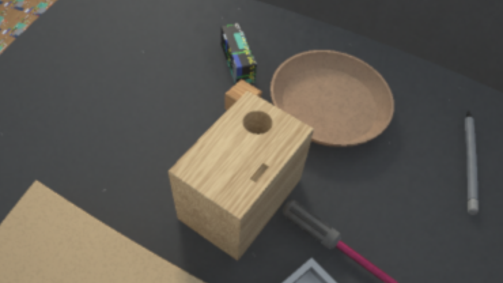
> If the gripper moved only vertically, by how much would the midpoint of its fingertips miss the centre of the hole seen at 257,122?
165 mm
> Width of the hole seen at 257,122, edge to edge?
21 mm
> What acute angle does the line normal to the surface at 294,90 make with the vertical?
1 degree
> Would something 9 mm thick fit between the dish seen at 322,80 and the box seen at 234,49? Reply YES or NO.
YES
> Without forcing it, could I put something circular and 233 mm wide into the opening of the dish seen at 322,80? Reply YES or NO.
NO
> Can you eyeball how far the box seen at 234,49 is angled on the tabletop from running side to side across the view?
73 degrees
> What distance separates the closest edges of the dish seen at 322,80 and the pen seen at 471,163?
80 mm
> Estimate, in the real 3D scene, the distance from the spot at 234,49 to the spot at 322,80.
89 mm
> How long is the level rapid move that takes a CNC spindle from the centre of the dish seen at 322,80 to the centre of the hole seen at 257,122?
105 mm
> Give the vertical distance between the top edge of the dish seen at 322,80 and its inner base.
14 mm
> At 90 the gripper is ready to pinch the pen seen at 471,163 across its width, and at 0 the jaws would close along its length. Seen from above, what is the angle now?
80 degrees
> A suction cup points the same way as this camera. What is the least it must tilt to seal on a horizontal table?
36 degrees
